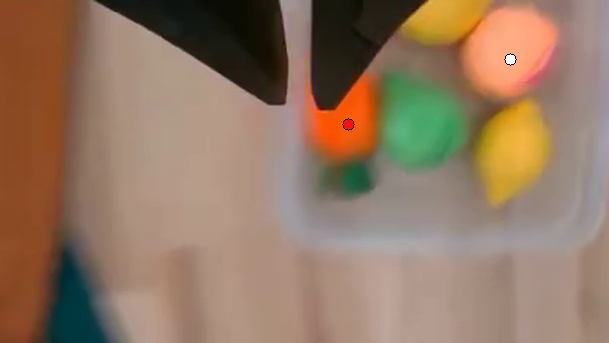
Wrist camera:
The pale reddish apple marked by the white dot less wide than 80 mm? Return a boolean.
True

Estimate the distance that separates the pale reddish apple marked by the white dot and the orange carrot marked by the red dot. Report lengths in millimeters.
93

